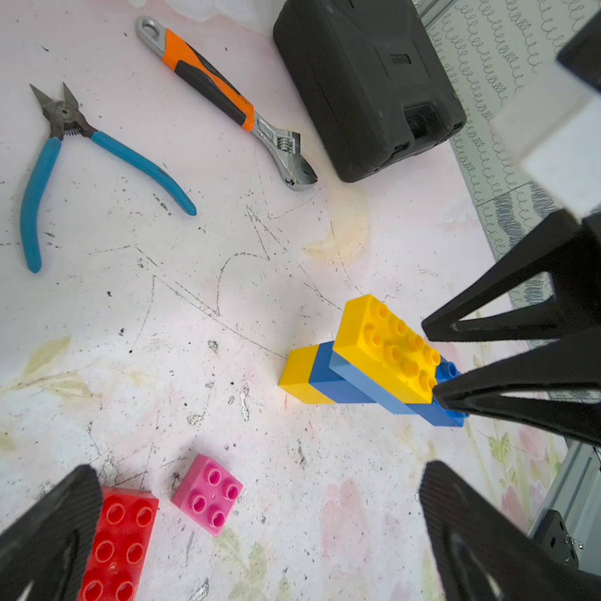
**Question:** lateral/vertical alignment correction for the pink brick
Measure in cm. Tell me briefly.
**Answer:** Approximately 3.2 centimeters left and 11.3 centimeters down.

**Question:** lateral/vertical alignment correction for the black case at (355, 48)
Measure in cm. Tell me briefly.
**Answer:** Approximately 9.8 centimeters right and 14.1 centimeters up.

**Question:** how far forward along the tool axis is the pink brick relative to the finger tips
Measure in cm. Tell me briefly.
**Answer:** About 7.4 centimeters, forward only.

